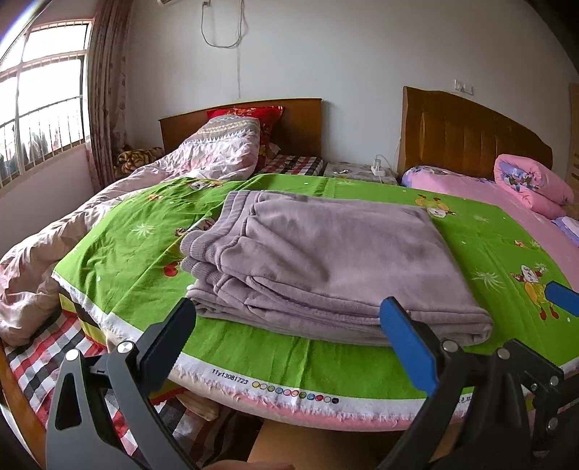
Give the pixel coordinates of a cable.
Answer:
[222, 47]

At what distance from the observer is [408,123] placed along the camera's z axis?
125.0 cm

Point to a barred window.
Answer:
(43, 105)

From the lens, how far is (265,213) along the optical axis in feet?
0.95

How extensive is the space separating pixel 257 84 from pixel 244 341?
1.79 m

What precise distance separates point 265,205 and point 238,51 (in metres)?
1.79

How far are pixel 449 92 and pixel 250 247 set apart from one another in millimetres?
1884

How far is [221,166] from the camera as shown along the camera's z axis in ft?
3.55

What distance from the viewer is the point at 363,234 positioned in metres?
0.25

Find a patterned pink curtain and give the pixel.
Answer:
(107, 90)

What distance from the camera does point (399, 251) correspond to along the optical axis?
0.23m

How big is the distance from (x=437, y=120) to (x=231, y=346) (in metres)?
1.72

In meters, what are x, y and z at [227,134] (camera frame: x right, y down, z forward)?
(-0.384, -0.656, 1.270)

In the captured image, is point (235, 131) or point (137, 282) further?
point (235, 131)

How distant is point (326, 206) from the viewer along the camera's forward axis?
0.999 feet

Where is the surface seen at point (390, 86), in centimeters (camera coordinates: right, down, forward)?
(73.3, -109.4, 121.7)

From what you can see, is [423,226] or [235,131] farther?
[235,131]

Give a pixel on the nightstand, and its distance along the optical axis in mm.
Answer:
(358, 169), 1446 mm

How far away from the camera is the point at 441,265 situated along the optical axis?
8.29 inches

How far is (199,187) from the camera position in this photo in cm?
55.7

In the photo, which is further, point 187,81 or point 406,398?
point 187,81
